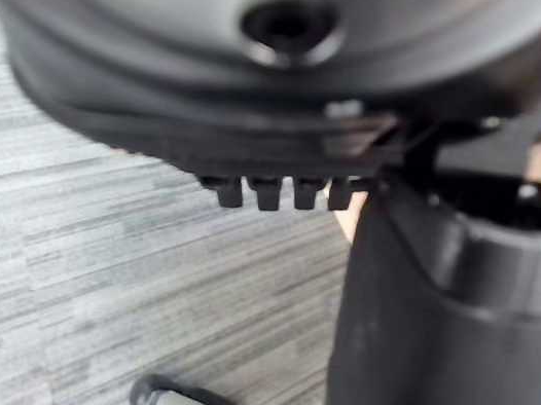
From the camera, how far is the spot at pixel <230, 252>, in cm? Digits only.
61.6

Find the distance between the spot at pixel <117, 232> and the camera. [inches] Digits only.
23.1

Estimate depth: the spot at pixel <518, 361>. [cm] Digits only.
4.6

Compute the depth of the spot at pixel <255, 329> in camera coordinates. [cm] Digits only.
56.1

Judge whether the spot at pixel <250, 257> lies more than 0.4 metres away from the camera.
yep

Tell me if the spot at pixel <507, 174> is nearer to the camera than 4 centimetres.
nope

